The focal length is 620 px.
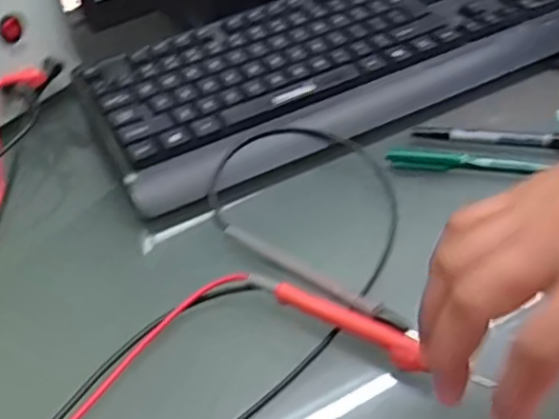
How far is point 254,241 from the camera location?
1.306ft

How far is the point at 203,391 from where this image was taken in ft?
1.201

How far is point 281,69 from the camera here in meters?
0.476

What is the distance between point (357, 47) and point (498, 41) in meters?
0.117

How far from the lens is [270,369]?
0.368 metres

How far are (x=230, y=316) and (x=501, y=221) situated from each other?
169 millimetres

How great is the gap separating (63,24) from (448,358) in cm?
40.1

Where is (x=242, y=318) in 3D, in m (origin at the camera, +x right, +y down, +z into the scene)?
(-0.022, 0.065, 0.367)

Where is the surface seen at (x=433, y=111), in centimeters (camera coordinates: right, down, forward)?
(11.6, -7.4, 48.5)

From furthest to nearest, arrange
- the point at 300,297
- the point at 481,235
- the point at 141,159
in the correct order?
the point at 141,159
the point at 300,297
the point at 481,235

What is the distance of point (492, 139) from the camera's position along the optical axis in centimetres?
45.8

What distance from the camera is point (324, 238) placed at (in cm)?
45.5

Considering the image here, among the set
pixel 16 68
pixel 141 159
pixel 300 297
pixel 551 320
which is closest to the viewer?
pixel 551 320

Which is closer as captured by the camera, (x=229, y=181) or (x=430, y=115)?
(x=229, y=181)

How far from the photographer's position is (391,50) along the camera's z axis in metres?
0.497

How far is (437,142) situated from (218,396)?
242mm

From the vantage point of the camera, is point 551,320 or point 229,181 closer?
point 551,320

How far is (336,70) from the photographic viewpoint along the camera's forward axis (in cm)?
47.6

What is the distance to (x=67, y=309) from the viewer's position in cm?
50.8

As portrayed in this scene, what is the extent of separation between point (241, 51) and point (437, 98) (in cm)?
16.0

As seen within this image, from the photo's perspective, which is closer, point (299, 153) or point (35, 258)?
point (299, 153)

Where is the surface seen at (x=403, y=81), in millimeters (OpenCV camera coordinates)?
(95, -100, 494)
